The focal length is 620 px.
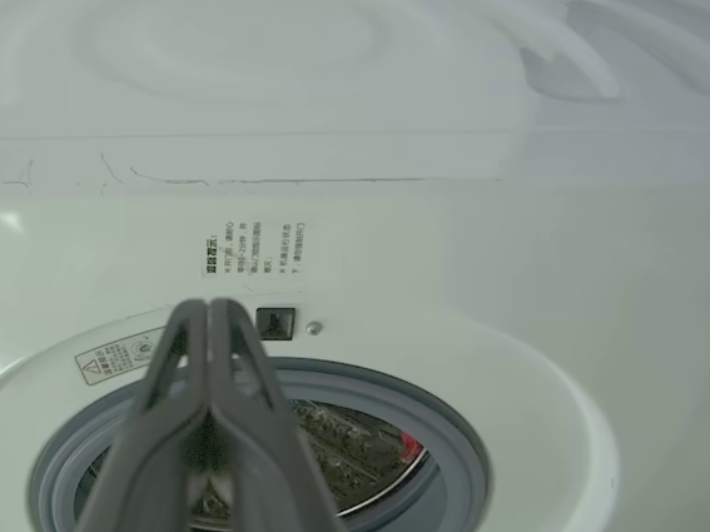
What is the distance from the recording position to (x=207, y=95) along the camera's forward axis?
1.166 ft

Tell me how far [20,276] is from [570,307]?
283 mm

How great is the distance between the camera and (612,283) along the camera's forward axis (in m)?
0.352

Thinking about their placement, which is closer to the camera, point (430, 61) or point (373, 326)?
point (373, 326)

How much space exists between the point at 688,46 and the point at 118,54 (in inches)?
16.56

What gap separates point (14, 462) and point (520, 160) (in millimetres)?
362

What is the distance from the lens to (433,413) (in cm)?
41.7

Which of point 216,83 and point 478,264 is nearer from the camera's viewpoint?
point 478,264

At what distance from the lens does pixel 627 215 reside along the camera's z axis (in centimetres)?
32.8

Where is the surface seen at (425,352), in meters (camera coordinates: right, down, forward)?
(0.040, 0.051, 0.386)

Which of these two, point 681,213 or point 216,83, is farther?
point 216,83

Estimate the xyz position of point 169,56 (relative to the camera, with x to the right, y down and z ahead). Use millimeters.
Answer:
(-126, -145, 410)

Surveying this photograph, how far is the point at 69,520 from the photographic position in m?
0.424

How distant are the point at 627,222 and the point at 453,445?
7.40 inches

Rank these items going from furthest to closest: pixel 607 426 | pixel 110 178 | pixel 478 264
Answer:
pixel 607 426
pixel 478 264
pixel 110 178

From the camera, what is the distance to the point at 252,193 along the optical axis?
0.908 feet

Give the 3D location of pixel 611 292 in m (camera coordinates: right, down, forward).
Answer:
(0.128, 0.014, 0.356)

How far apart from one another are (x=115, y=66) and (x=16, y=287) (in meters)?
0.178

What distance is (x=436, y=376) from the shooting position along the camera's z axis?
1.317 feet

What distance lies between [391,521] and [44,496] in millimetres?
321

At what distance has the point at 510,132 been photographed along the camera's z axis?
0.350 m

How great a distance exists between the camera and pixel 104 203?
0.864 ft

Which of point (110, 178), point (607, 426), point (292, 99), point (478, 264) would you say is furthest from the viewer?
point (607, 426)
